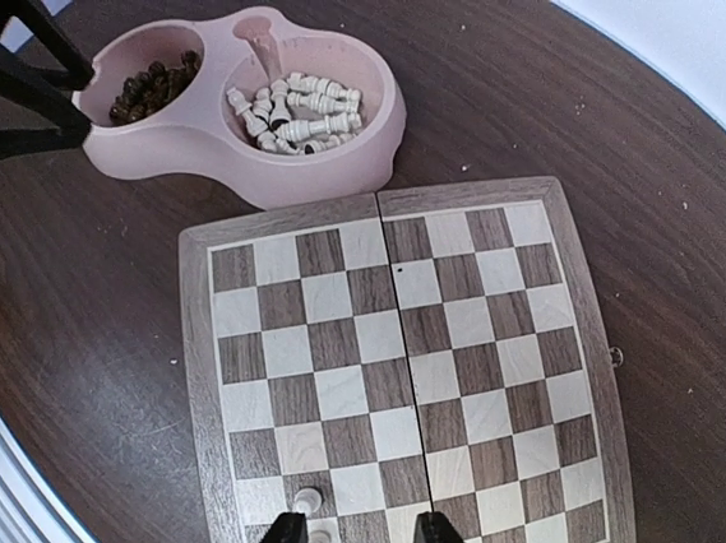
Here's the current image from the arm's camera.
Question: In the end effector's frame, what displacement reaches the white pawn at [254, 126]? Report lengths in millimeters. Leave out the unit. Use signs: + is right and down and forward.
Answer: -78, -87, 272

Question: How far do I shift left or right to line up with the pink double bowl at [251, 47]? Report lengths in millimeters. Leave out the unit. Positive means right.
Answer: -87

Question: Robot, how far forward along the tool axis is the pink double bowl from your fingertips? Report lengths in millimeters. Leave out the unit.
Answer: 307

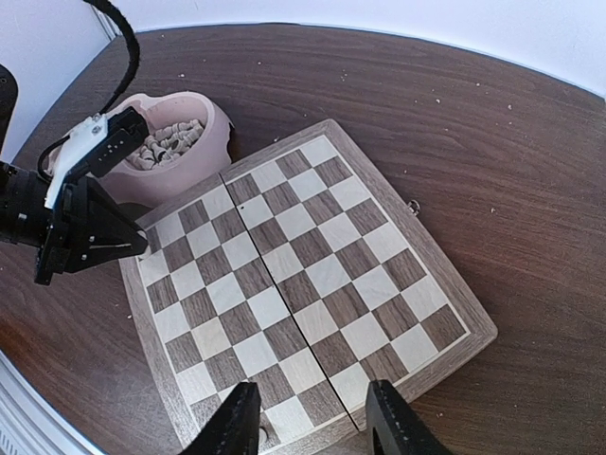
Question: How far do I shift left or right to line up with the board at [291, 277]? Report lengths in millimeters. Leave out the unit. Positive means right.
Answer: -17

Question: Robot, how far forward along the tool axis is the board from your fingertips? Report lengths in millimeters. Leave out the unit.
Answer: 173

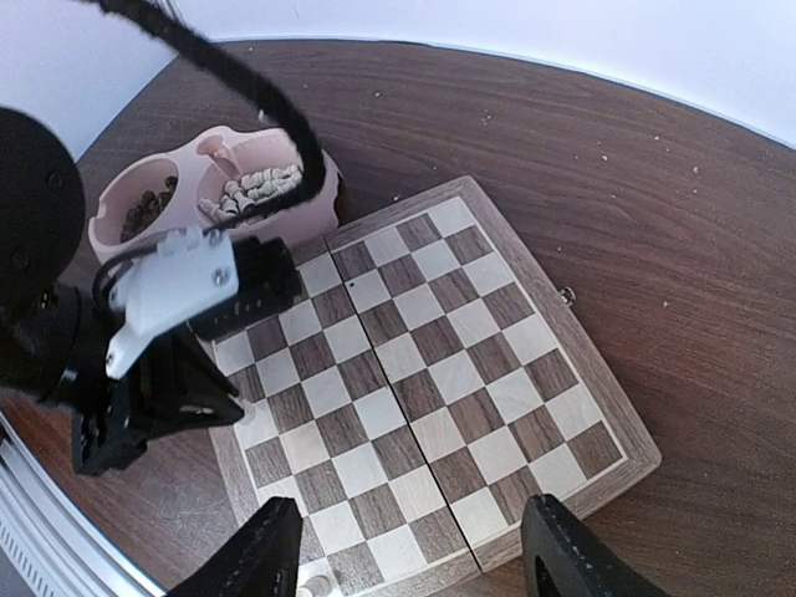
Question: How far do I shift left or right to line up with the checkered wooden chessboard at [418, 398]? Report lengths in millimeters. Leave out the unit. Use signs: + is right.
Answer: 7

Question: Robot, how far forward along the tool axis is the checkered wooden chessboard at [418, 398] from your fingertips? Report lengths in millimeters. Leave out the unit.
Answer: 168

